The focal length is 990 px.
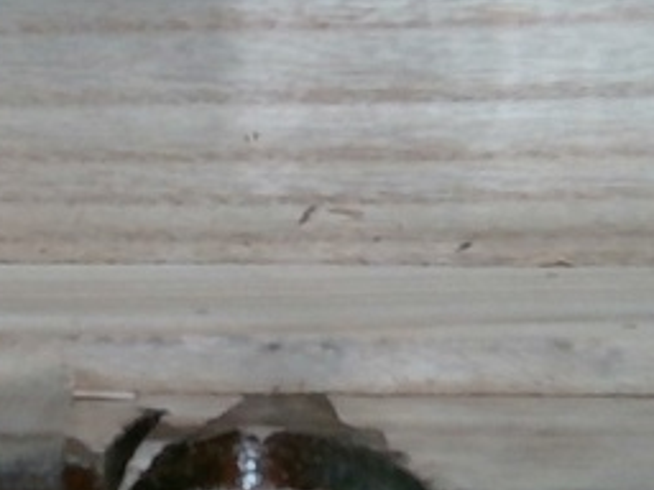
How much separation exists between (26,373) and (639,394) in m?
0.080

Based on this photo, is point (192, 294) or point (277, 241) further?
point (277, 241)

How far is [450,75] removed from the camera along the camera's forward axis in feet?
0.615

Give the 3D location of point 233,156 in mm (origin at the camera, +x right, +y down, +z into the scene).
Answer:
(-18, -17, 184)

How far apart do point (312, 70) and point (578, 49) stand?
4.9 centimetres

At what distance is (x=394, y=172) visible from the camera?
0.622ft

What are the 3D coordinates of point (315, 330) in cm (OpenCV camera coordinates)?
(-0.2, 1.2, 14.2)

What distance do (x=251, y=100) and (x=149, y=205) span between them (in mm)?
27

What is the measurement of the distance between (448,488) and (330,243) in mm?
87

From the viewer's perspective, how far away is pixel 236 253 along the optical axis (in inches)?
7.39

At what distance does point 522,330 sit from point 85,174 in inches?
3.28

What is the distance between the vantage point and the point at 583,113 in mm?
193

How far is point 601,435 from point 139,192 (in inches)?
3.71

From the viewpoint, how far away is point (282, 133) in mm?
185

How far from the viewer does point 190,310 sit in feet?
0.496

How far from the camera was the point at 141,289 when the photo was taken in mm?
161

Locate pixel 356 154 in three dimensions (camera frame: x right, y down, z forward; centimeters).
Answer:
(0.5, -1.7, 18.8)

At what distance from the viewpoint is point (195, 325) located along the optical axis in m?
0.140

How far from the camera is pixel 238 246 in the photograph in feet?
0.616
